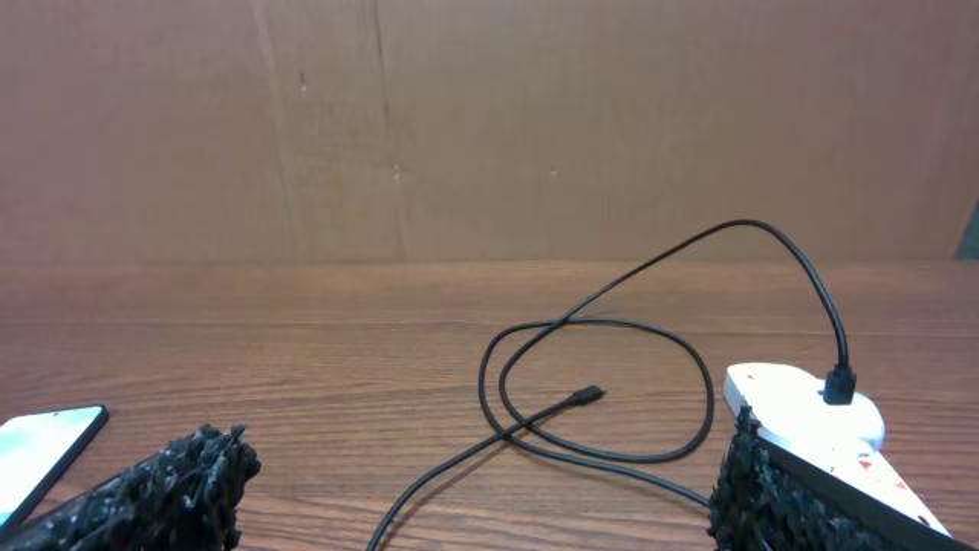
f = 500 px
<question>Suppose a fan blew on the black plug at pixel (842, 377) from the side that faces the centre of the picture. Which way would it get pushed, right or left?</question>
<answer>Right</answer>
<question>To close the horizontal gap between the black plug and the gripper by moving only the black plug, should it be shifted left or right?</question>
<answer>Left</answer>
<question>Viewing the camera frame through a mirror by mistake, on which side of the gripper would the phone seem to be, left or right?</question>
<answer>Right</answer>
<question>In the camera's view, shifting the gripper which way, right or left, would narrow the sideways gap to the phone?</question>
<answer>Left</answer>
